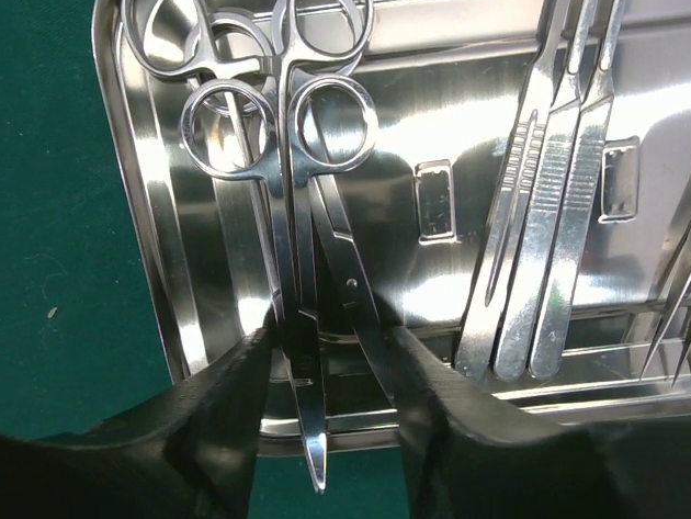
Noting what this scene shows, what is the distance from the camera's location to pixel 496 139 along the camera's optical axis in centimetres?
13.3

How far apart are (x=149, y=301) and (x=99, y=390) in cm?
4.1

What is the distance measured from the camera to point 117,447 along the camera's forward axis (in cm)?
5.4

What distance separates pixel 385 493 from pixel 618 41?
0.575 ft

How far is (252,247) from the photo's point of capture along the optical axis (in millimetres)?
143

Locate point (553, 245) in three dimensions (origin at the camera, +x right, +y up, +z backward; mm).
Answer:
(69, 5, -140)

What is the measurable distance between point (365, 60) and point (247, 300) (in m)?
0.086

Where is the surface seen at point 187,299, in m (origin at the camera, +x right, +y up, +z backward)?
(-0.054, -0.014, -0.148)

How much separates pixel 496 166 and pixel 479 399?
0.261ft

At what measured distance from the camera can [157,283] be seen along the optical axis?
14.5 centimetres

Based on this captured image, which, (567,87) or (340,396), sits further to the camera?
(340,396)

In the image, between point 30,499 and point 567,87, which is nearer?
point 30,499

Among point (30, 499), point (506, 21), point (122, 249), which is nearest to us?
point (30, 499)

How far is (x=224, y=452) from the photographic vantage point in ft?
0.301

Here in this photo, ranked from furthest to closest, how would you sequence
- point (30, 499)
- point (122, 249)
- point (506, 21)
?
1. point (122, 249)
2. point (506, 21)
3. point (30, 499)

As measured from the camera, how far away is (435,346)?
0.494 feet

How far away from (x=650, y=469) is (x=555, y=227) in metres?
0.120

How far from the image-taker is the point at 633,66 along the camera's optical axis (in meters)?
0.127

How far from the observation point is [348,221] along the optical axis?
139mm

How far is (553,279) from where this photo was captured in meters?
0.143

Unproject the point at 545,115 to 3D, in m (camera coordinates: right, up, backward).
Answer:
(0.062, 0.045, -0.131)

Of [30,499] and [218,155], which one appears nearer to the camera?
[30,499]

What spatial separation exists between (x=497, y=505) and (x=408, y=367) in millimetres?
54
